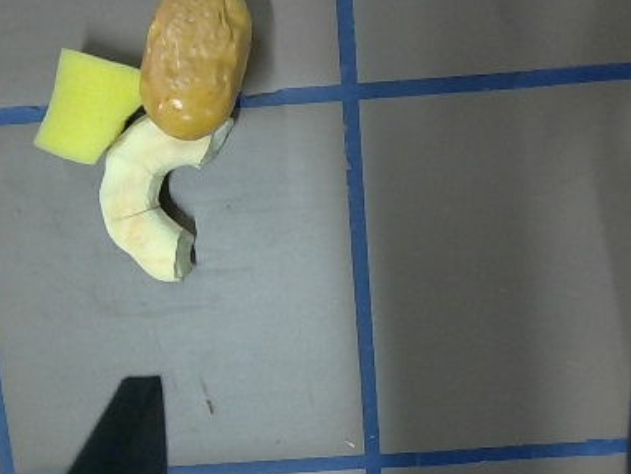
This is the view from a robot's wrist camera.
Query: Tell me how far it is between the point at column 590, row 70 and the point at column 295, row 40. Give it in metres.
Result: 0.174 m.
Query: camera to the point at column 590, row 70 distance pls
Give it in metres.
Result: 0.442 m.
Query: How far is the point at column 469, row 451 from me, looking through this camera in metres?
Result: 0.484 m.
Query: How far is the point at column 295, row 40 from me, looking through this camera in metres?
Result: 0.445 m.
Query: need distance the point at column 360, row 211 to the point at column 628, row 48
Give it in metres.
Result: 0.184 m.
